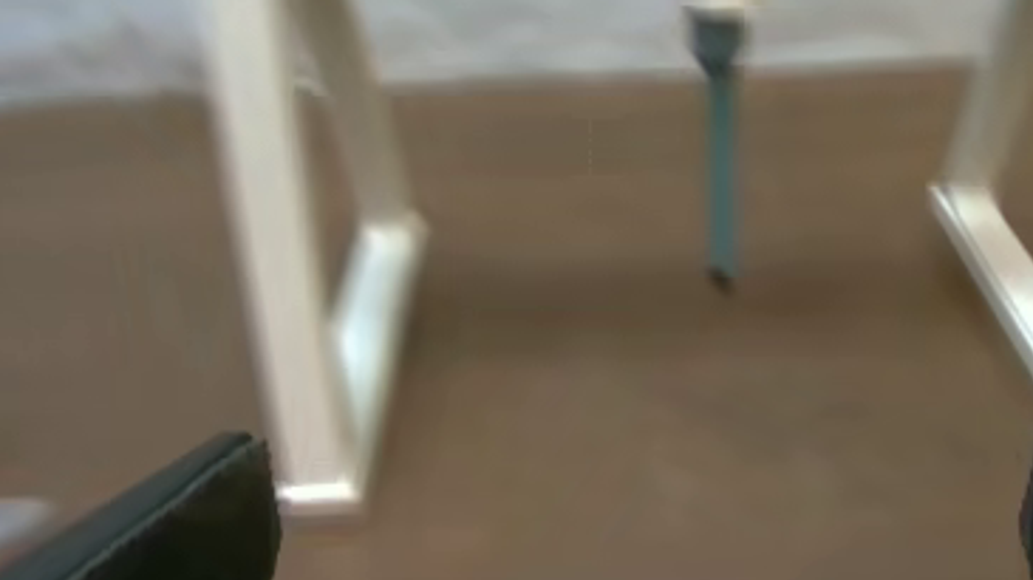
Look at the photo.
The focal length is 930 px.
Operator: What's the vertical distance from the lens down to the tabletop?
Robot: 10.7 inches
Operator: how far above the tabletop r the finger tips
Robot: 7.6 inches
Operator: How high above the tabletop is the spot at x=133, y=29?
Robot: 2.0 inches
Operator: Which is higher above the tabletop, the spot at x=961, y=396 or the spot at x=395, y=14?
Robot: the spot at x=395, y=14
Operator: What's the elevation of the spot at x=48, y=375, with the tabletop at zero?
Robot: 0.0 inches
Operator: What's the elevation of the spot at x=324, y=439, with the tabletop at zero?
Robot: 1.1 inches
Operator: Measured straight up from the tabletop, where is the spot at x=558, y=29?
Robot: 1.3 inches
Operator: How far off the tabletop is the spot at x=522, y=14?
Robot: 1.8 inches
